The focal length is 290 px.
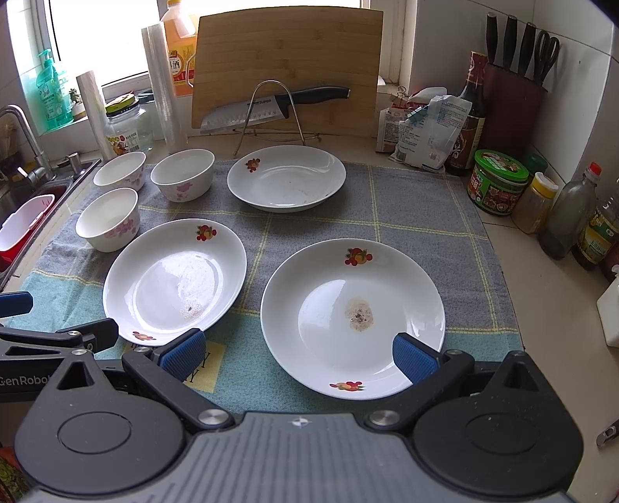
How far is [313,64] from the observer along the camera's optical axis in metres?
0.432

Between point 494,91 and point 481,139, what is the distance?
0.101 metres

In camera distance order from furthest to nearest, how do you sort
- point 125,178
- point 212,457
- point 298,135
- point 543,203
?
point 298,135 > point 125,178 > point 543,203 > point 212,457

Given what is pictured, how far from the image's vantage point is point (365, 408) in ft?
0.755

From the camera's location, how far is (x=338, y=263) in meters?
0.329

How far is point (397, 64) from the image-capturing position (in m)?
0.544

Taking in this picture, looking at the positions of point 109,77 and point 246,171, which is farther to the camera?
point 109,77

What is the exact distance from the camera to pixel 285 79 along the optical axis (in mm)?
451

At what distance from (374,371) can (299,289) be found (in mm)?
116

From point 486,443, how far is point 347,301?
266 millimetres

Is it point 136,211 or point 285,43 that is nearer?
point 136,211

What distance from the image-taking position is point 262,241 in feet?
1.220

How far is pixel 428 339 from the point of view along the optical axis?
0.833ft

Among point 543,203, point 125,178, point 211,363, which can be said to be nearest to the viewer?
point 211,363

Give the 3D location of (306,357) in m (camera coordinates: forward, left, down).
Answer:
(0.257, 0.002, 0.098)

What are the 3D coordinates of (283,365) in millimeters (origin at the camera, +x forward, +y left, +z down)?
(229, 22, 95)

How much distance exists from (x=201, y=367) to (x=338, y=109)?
442 mm

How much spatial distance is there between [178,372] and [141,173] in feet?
1.510

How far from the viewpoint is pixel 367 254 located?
32.8 centimetres

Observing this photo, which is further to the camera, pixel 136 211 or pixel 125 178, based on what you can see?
pixel 125 178

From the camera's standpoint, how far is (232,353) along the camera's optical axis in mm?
269

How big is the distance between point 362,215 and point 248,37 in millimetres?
395

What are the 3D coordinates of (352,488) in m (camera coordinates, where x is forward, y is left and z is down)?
(0.035, -0.007, 0.038)
